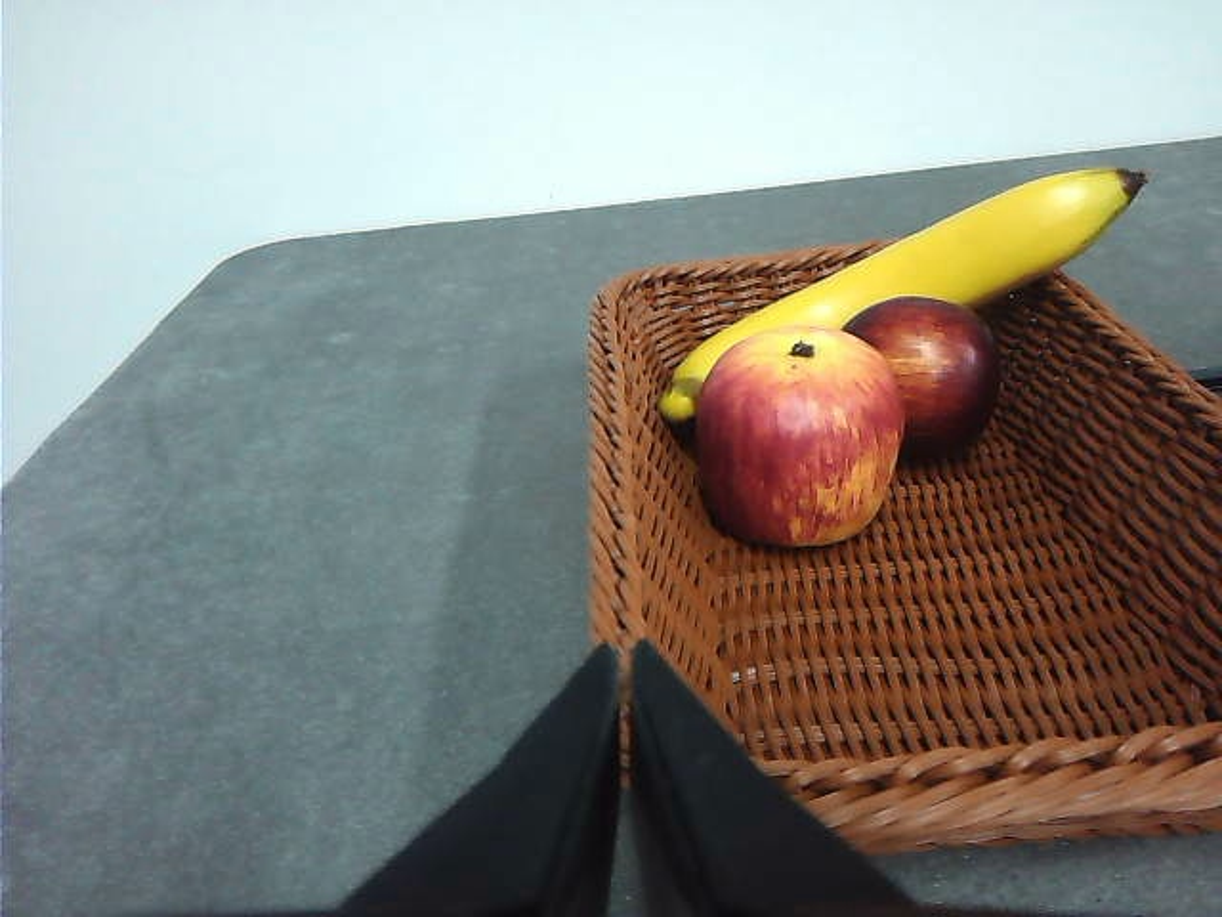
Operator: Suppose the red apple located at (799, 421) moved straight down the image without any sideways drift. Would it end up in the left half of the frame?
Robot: No
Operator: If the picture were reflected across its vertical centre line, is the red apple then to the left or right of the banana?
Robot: Right
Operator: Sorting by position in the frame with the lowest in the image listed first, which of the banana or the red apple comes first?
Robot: The red apple
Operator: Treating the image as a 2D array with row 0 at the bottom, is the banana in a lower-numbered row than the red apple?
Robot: No
